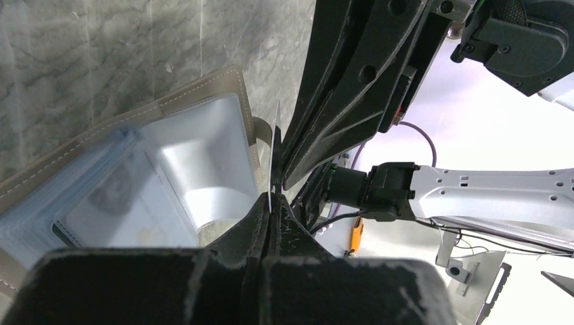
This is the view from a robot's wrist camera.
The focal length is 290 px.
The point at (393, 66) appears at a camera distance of 15.1cm.
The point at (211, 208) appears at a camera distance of 20.2cm.
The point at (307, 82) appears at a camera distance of 15.3cm.
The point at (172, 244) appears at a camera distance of 17.5cm.
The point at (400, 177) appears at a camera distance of 42.8cm.
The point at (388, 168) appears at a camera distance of 44.7cm.
